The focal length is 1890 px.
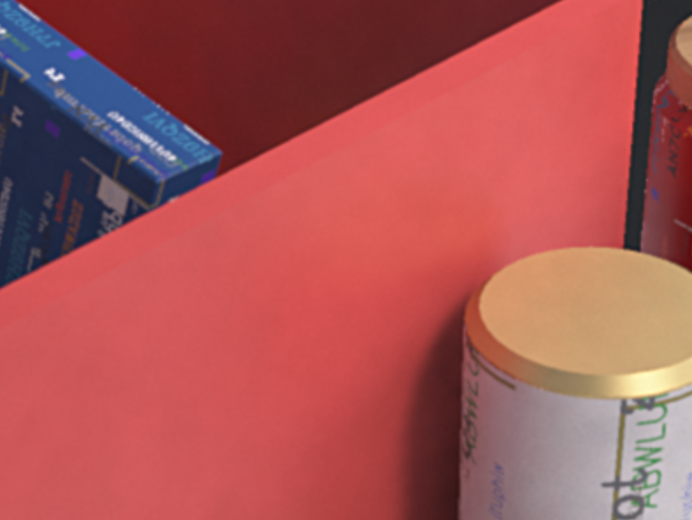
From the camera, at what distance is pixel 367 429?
0.535 meters

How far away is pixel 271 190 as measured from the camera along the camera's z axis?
46.6cm

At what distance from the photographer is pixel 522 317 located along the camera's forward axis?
1.718 feet

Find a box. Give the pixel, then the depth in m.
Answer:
(23, 143), 0.521 m

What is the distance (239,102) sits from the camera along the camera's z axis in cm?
69.2

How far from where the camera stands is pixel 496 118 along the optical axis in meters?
0.530

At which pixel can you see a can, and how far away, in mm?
(591, 461), 509 mm
